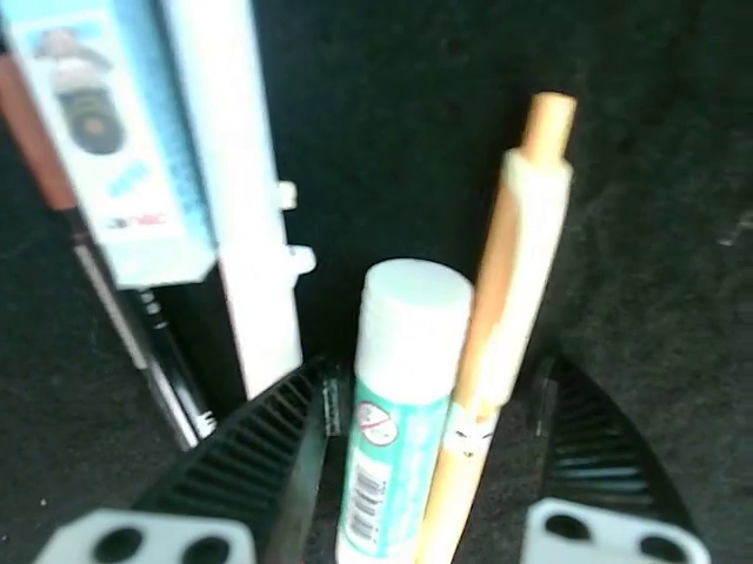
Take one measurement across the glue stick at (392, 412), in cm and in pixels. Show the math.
True size: about 2.3 cm
Opposite edges: (354, 408), (444, 418)
Size in pixels = sqrt((444 - 354)^2 + (418 - 408)^2) = 91 px
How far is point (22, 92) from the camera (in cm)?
10.6
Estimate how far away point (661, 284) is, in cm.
13.0
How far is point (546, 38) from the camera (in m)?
0.10
